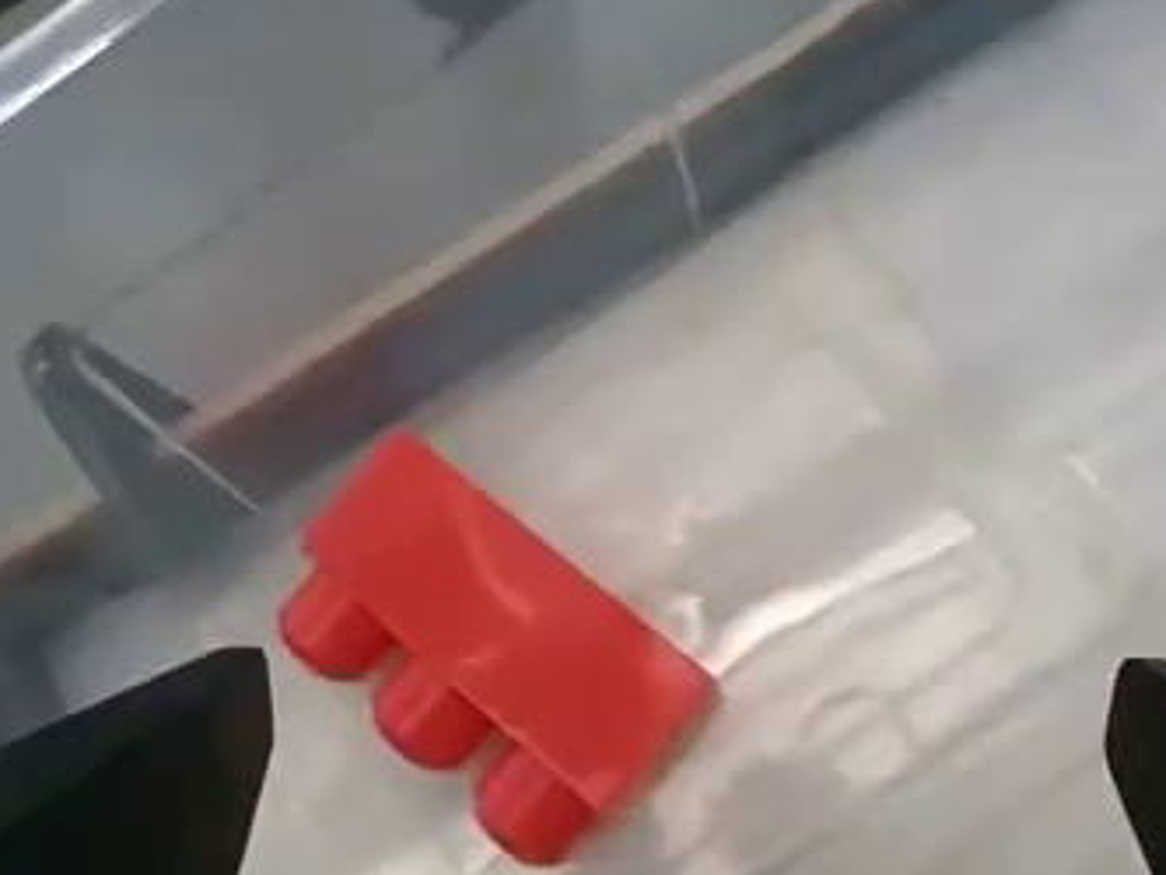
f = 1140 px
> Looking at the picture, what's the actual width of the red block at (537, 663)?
0.057 m
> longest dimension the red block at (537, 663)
0.094 m
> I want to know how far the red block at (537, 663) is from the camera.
0.240 m
